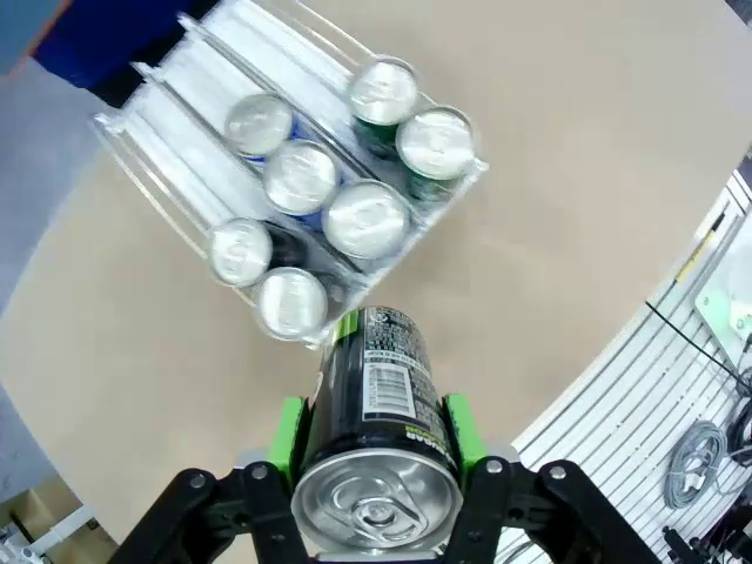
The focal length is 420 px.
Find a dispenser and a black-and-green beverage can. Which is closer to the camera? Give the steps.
Dispenser: pixel (199, 71), depth ≈ 42.0 cm
Black-and-green beverage can: pixel (377, 454), depth ≈ 10.0 cm
Depths: 10.0 < 42.0
Closer to the camera: black-and-green beverage can
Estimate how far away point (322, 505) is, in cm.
10.5
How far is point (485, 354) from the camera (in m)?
0.408
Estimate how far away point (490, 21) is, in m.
0.394
